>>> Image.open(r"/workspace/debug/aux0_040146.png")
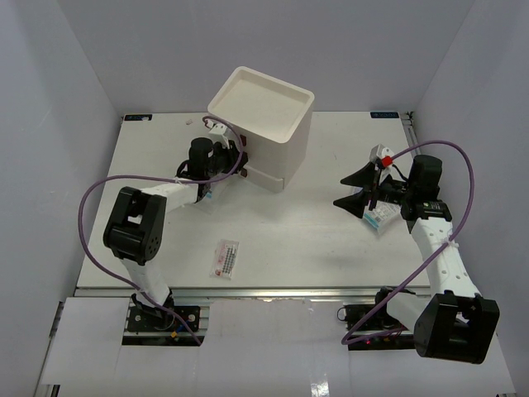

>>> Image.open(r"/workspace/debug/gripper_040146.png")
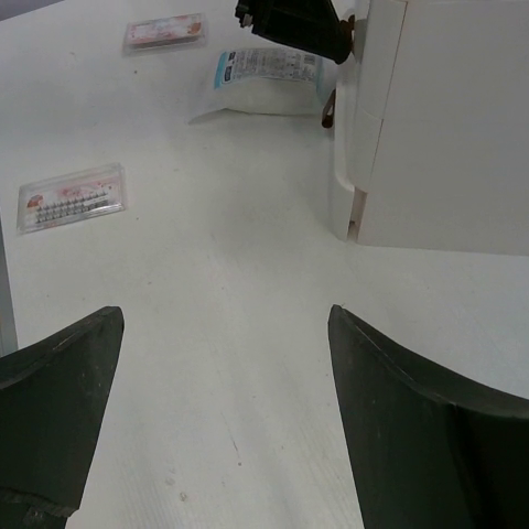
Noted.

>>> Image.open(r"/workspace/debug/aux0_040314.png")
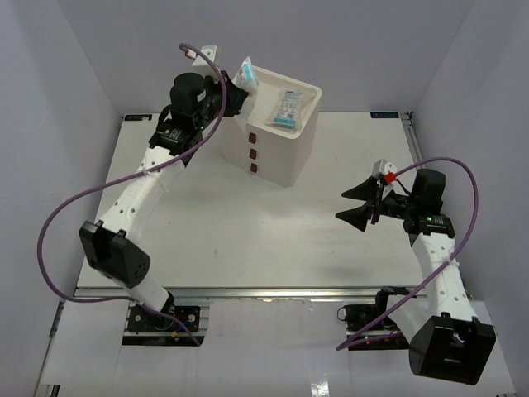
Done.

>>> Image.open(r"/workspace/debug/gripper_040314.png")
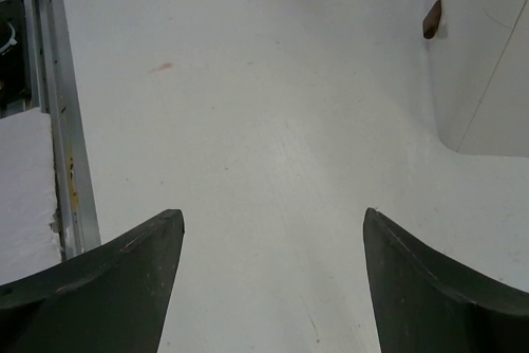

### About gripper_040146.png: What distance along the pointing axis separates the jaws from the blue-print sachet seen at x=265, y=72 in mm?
401mm.

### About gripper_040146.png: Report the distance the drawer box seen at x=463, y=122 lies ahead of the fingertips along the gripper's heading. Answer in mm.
171mm.

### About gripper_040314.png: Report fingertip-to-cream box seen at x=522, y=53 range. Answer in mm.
241mm.

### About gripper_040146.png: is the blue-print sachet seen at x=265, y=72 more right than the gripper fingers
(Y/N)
Y.

